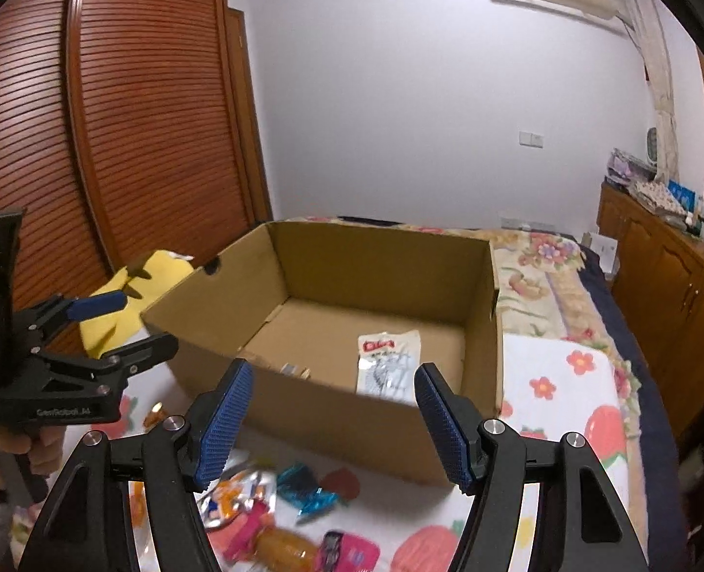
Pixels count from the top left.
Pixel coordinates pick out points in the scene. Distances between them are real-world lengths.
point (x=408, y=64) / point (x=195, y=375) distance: 79.4 in
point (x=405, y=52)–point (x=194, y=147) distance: 57.3 in
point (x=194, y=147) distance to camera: 35.2 in
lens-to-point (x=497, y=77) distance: 53.8 in
